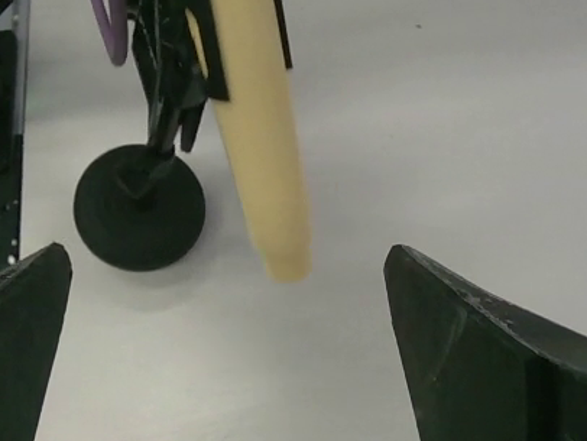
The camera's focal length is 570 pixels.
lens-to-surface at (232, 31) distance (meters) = 0.20
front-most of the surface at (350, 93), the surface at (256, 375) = surface at (256, 375)
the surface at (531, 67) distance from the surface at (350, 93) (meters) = 0.20
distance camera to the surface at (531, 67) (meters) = 0.64
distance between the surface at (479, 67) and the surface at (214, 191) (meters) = 0.32
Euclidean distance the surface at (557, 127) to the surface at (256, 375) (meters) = 0.39
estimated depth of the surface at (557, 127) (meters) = 0.60
